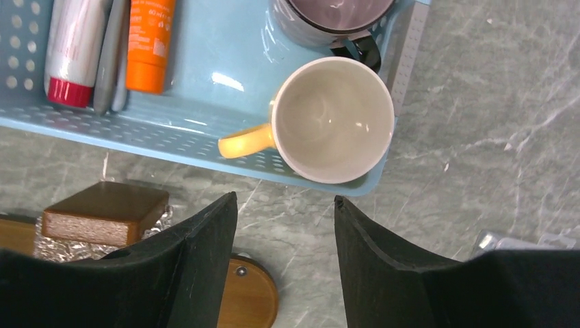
- Euclidean distance to the wooden block at (x=105, y=215) from fingertips: 13.1 cm
- the yellow mug at (x=329, y=128) forward distance from tips along the gripper's pointing direction: 11.9 cm
- the black-rimmed mug at (x=345, y=17) depth along approach from the jaw tips: 19.4 cm
